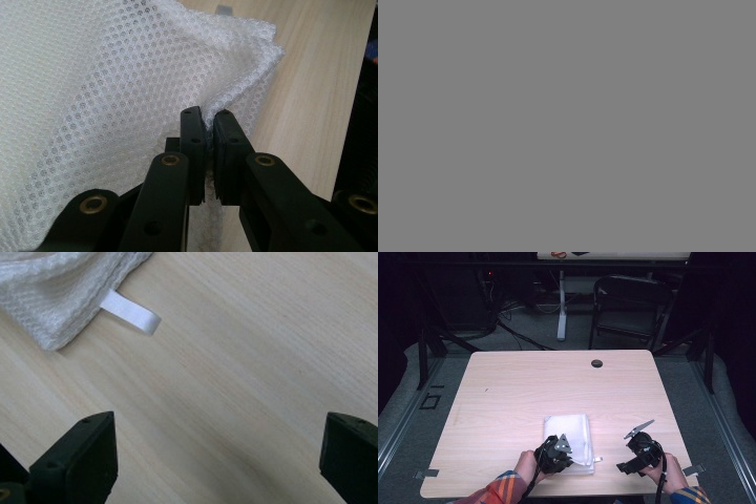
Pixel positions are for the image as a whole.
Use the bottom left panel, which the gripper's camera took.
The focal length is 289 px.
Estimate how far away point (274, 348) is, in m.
0.141
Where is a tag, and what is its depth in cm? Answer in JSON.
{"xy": [131, 313], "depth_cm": 15.1}
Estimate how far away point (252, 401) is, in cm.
14.1
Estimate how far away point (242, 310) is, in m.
0.145
